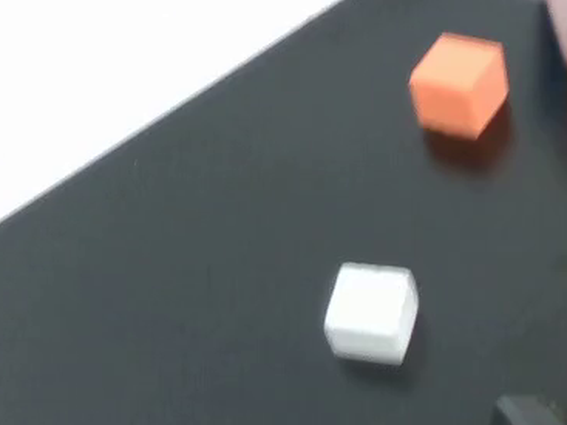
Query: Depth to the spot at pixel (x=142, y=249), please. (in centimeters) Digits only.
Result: 54.9
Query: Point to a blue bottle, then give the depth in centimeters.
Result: blue bottle not visible
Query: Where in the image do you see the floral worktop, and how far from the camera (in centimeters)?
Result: not in the image
